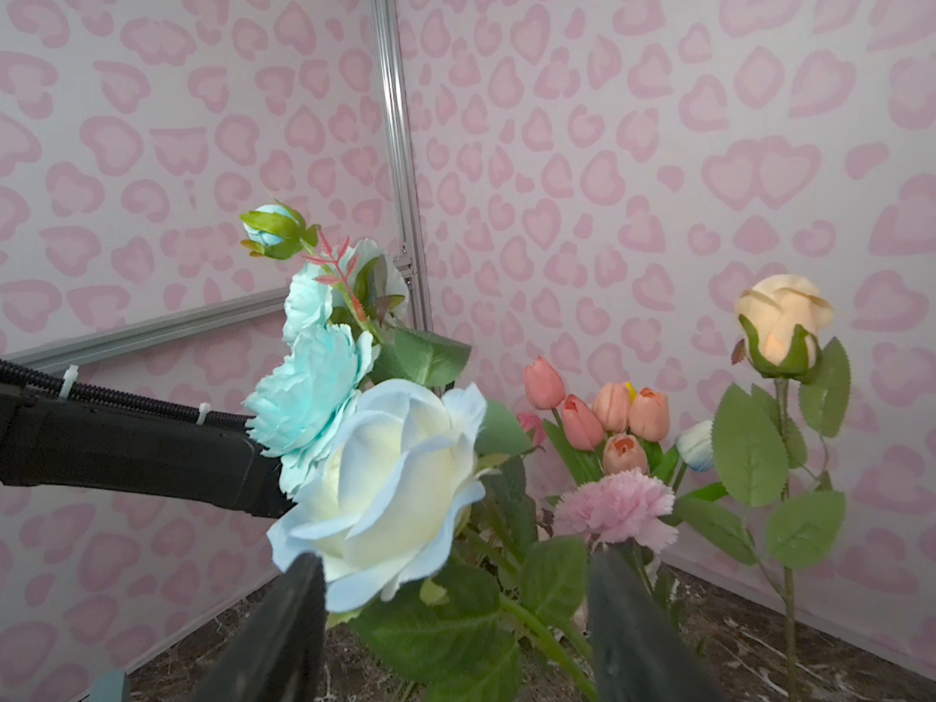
The lateral move that lines the hand up with the pink carnation at pixel (614, 509) is 9.2 centimetres to the right.
